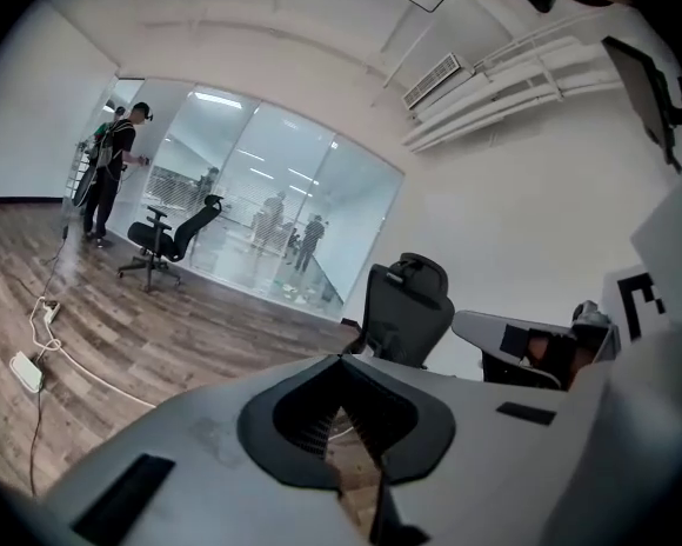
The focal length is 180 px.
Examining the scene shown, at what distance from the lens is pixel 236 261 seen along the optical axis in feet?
6.766

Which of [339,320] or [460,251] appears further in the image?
[339,320]

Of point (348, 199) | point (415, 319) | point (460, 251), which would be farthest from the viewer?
point (348, 199)

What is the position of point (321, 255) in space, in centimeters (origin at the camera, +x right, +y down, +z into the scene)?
(-25.5, -22.6, 231.6)

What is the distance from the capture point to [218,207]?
5.452 ft

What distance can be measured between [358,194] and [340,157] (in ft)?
1.791

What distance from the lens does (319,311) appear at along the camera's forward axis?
8.209 feet

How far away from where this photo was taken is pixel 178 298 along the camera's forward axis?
1.326 meters

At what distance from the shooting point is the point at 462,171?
1.697 metres

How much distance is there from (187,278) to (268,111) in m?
2.320

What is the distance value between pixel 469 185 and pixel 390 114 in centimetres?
153.6

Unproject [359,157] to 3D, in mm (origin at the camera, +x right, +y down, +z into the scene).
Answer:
(251, -1536, 2094)

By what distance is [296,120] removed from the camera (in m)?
1.784

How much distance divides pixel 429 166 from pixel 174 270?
3.759m

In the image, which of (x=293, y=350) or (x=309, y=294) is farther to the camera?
(x=309, y=294)

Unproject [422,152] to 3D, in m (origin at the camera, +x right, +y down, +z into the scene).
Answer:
(1.253, -1.819, 2.249)

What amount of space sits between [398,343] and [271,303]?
1.939 metres

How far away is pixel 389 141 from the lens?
2109 millimetres

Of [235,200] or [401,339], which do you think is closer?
[401,339]

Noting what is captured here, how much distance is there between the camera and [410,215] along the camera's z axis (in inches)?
92.16

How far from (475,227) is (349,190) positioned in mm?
1532

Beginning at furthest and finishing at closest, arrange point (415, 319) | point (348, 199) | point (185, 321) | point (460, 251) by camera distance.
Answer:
point (348, 199) → point (460, 251) → point (185, 321) → point (415, 319)

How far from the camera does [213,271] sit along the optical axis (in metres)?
2.007
